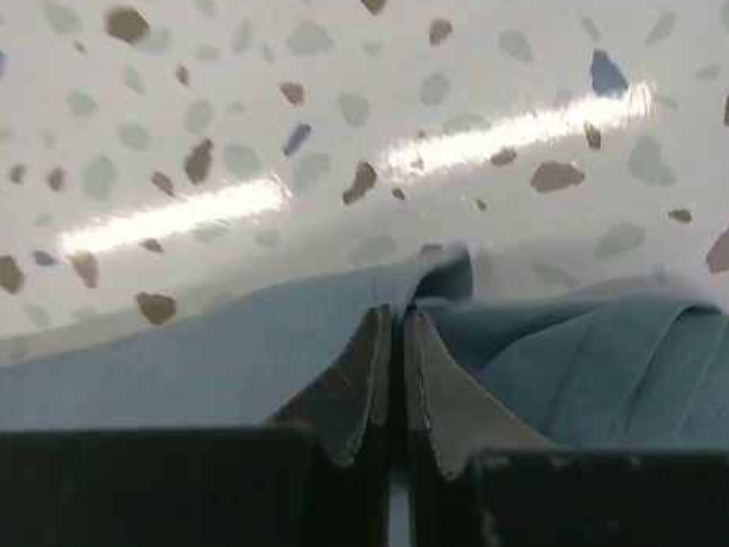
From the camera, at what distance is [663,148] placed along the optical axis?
23.5 centimetres

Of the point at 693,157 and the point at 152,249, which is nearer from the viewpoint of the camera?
the point at 693,157

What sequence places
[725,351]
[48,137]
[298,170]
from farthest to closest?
[48,137] → [298,170] → [725,351]

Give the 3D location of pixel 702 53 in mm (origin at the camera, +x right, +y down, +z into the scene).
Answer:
(131, -85, 228)

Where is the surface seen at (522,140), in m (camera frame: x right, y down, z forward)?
(0.064, -0.054, 0.246)

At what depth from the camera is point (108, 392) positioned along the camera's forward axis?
0.288m

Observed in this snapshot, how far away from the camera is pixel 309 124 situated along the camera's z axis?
0.265 m

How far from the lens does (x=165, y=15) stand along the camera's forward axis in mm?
275

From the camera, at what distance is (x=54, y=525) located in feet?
0.106

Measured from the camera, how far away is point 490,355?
0.249 m

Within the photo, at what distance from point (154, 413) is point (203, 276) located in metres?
0.063

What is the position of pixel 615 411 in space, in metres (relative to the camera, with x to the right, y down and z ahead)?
(0.095, 0.052, 0.231)

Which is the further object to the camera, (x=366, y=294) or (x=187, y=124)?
(x=187, y=124)

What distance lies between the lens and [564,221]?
0.246 m

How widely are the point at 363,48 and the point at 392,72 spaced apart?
0.016 meters

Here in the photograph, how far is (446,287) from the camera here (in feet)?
0.841

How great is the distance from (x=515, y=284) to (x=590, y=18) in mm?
110

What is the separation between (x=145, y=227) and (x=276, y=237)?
6.2 cm

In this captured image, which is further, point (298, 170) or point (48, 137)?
point (48, 137)

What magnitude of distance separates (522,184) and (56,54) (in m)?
0.218

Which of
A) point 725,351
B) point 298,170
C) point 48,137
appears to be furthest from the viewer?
point 48,137

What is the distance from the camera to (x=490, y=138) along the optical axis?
24.9 cm

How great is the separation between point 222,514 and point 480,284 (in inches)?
9.07
